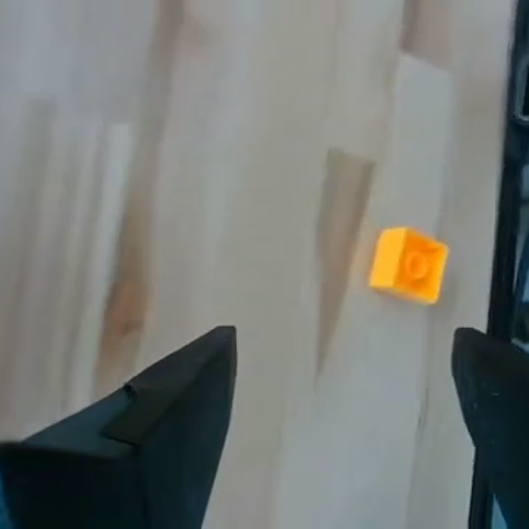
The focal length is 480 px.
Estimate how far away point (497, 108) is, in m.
0.320
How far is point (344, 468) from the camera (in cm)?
25.8
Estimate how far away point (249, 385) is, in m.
0.229
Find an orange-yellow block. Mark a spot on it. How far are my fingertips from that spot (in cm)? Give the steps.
Where the fingertips would meet: pixel (354, 352), depth ≈ 11.0 cm
Orange-yellow block: pixel (410, 259), depth ≈ 25.1 cm
Ahead = object depth - fingertip depth = 25.1 - 11.0 = 14.1 cm
Right of the fingertips ≈ 4.3 cm
Down from the fingertips ≈ -2.4 cm
Straight-line distance = √(ahead² + right² + down²) = √(14.1² + 4.3² + (-2.4)²) = 14.9 cm
